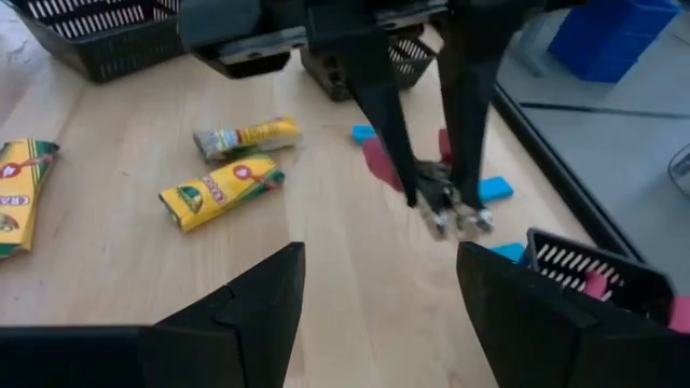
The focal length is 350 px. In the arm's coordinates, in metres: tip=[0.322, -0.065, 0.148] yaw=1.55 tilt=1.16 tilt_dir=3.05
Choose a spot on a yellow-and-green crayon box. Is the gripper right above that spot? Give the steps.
Yellow-and-green crayon box: pixel (205, 197)
Where the gripper would land: below the image
Gap right in the image ≈ -0.101 m
Gap up in the image ≈ 0.125 m
Image right, in the arm's axes = (cos(yaw), sin(yaw)) = (cos(1.55), sin(1.55)) = (0.021, 1.000)
Image up, in the arm's axes = (-sin(yaw), cos(yaw)) = (-1.000, 0.021)
Move = gap right * image right + gap up * image up = -0.101 * (0.021, 1.000) + 0.125 * (-1.000, 0.021) = (-0.127, -0.098) m
New position = tip + move = (0.322, -0.065) + (-0.127, -0.098) = (0.195, -0.163) m
Length of the move = sqrt((-0.127)^2 + (-0.098)^2) = 0.160 m
Lined up (within 0.02 m)? 0.160 >= 0.02, so no
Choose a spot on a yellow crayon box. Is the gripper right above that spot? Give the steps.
Yellow crayon box: pixel (27, 154)
Where the gripper would land: below the image
Gap right in the image ≈ -0.235 m
Gap up in the image ≈ 0.142 m
Image right, in the arm's axes = (cos(yaw), sin(yaw)) = (cos(1.55), sin(1.55)) = (0.021, 1.000)
Image up, in the arm's axes = (-sin(yaw), cos(yaw)) = (-1.000, 0.021)
Move = gap right * image right + gap up * image up = -0.235 * (0.021, 1.000) + 0.142 * (-1.000, 0.021) = (-0.147, -0.232) m
New position = tip + move = (0.322, -0.065) + (-0.147, -0.232) = (0.175, -0.297) m
Length of the move = sqrt((-0.147)^2 + (-0.232)^2) = 0.275 m
Lined up (within 0.02 m)? 0.275 >= 0.02, so no
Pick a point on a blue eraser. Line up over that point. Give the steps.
Blue eraser: pixel (360, 129)
Where the gripper would land: below the image
Gap right in the image ≈ 0.024 m
Gap up in the image ≈ 0.256 m
Image right, in the arm's axes = (cos(yaw), sin(yaw)) = (cos(1.55), sin(1.55)) = (0.021, 1.000)
Image up, in the arm's axes = (-sin(yaw), cos(yaw)) = (-1.000, 0.021)
Move = gap right * image right + gap up * image up = 0.024 * (0.021, 1.000) + 0.256 * (-1.000, 0.021) = (-0.255, 0.029) m
New position = tip + move = (0.322, -0.065) + (-0.255, 0.029) = (0.067, -0.036) m
Length of the move = sqrt((-0.255)^2 + 0.029^2) = 0.257 m
Lined up before the move (within 0.02 m)? 0.257 >= 0.02, so no
